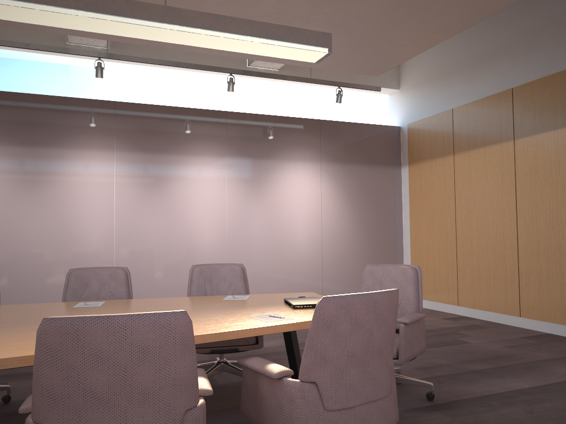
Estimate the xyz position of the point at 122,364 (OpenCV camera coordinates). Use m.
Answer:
(-0.51, 0.49, 1.57)

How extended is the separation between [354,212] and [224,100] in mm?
2739

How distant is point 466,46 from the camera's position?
276 inches

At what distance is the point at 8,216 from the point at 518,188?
639cm

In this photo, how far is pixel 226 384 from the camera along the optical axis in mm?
3937

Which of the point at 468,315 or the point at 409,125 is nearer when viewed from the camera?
the point at 468,315

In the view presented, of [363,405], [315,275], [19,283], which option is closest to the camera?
[363,405]

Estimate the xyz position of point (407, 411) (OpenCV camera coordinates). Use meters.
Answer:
(0.84, 1.34, 3.30)

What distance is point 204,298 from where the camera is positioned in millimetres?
3472

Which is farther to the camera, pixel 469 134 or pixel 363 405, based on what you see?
pixel 469 134

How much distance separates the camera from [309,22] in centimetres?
440

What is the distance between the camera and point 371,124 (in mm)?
8222

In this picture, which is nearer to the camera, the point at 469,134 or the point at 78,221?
the point at 78,221

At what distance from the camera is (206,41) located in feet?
9.94

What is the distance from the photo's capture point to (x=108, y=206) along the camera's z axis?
6.55 metres

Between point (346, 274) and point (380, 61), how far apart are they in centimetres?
365

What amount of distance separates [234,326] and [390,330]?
0.76m

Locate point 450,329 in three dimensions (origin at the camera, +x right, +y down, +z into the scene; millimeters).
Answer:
(2068, 1455, 6043)

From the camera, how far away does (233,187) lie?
7236 mm

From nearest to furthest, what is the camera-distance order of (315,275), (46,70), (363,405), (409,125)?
(363,405), (46,70), (315,275), (409,125)

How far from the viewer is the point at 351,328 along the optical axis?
202 cm

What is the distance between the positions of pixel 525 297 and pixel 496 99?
8.52 ft

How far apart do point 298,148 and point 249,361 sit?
18.7 feet
